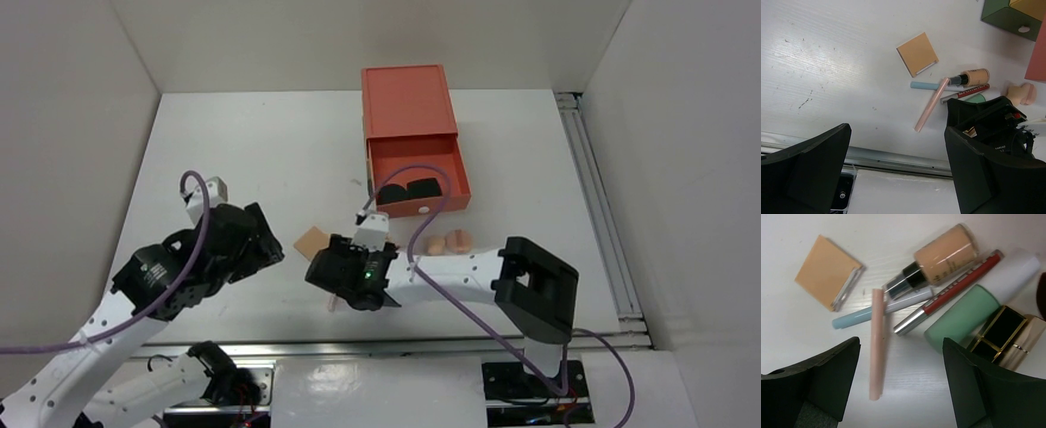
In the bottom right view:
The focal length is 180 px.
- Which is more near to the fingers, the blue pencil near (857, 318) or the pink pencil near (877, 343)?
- the pink pencil
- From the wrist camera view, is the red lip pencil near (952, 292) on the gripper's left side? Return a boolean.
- false
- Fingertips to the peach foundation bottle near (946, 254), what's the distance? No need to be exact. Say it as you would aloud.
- four inches
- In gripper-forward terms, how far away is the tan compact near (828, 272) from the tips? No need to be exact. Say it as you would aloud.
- four inches
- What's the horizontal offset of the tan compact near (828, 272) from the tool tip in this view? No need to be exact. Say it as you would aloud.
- four inches left
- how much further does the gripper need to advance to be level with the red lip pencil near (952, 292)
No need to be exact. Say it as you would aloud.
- two inches
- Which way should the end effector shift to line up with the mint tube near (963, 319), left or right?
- right
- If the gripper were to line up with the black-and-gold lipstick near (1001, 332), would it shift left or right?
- right
